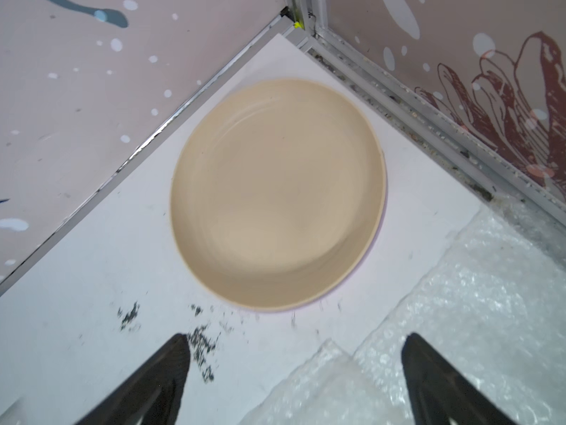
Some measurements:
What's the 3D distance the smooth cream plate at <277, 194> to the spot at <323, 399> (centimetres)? Around 16.9 cm.
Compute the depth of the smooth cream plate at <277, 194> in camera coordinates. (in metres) Roughly 0.225 m.
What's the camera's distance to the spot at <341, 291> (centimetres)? The depth is 21.6 cm.
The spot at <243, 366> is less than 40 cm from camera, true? Yes
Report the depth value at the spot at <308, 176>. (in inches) Roughly 8.6 in from the viewpoint.
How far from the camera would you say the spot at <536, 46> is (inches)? Roughly 6.0 in from the viewpoint.
